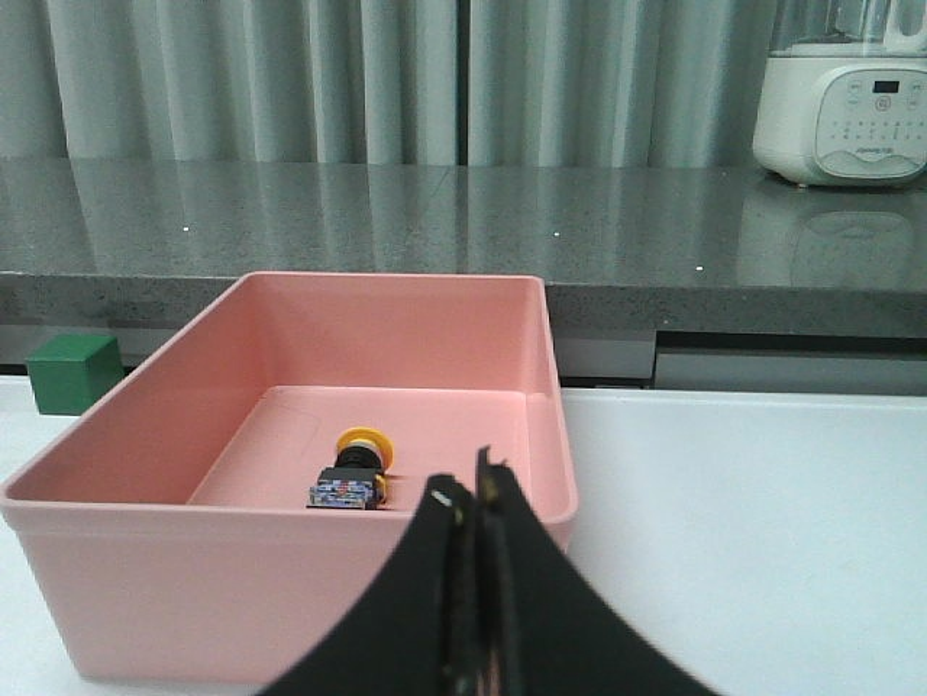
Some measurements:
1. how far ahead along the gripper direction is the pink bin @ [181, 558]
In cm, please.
about 15 cm
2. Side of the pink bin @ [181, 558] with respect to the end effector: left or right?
left
